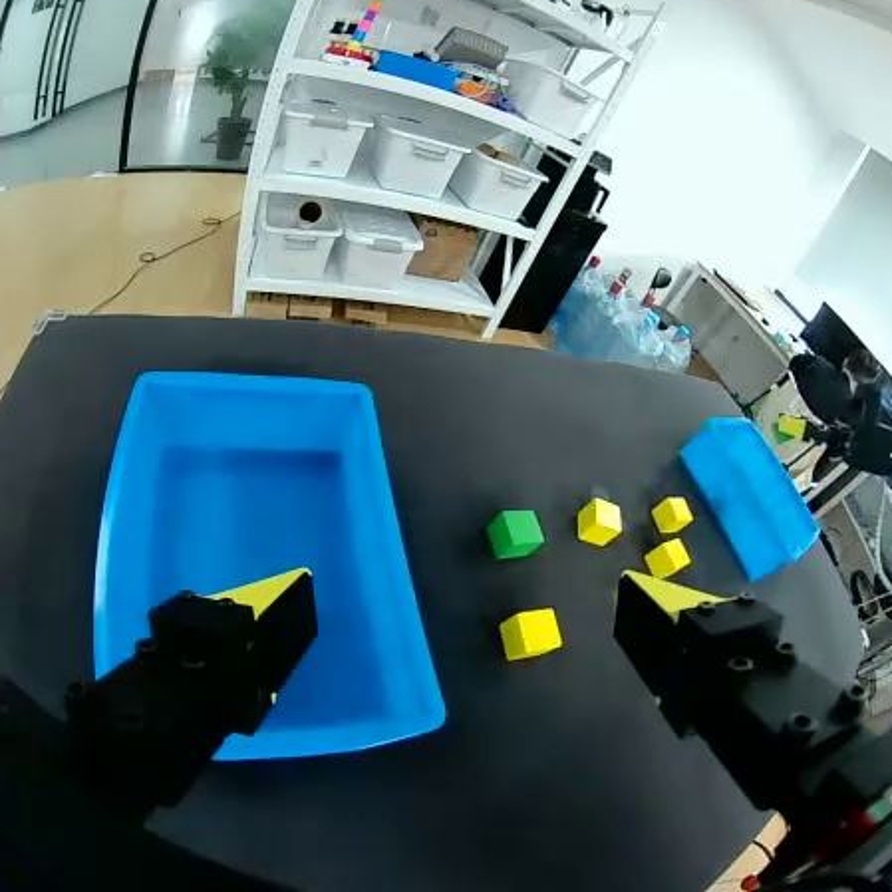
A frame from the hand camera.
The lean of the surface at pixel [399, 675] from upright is 4°.
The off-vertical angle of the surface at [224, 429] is 3°.
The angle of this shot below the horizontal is 46°.
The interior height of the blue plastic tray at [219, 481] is 2.6 inches.
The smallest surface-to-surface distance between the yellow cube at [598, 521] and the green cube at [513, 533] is 2.6 inches.
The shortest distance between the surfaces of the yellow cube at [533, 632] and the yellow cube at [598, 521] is 4.1 inches.
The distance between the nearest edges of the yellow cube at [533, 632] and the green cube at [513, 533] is 2.0 inches.
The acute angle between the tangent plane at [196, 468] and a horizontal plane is 1°.
